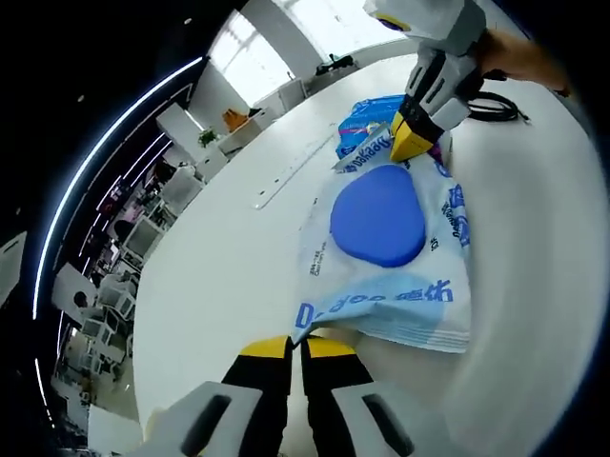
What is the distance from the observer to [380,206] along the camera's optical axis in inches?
5.77

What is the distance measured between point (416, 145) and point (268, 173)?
0.333 metres

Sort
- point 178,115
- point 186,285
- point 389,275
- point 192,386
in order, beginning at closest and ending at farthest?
point 389,275, point 192,386, point 186,285, point 178,115

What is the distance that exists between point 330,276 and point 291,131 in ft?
1.936

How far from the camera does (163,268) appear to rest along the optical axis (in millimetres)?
465

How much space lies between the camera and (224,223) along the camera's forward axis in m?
0.373

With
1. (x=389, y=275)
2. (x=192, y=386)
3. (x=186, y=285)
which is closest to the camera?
(x=389, y=275)

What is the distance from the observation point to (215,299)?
23.4cm

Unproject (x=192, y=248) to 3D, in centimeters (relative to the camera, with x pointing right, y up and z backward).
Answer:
(-24.4, -1.7, -40.1)

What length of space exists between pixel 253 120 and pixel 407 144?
3.353 metres

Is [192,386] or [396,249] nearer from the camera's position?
[396,249]

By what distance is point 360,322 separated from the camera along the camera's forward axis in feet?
0.311

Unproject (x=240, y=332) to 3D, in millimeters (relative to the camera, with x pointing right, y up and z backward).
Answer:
(-60, -90, -177)

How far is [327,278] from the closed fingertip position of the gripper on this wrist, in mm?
33

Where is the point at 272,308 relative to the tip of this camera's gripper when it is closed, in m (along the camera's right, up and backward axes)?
(-0.025, -0.012, -0.052)

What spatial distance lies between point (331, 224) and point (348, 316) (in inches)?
3.30

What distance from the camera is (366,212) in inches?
5.91

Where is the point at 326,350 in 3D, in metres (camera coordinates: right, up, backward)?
(0.011, -0.050, -0.082)

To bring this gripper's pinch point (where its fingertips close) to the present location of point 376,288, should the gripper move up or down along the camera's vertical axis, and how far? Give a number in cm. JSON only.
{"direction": "up", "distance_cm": 2.3}

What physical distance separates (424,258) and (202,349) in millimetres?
236

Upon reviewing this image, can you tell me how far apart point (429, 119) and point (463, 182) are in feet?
0.255

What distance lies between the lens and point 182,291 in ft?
0.997

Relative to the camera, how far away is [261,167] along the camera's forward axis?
1.565ft

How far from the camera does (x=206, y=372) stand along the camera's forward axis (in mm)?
163

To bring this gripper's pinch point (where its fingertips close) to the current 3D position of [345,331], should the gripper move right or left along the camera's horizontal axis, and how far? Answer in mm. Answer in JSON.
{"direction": "right", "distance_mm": 32}

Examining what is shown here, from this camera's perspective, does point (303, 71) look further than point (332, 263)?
Yes

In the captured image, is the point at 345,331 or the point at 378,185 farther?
the point at 378,185
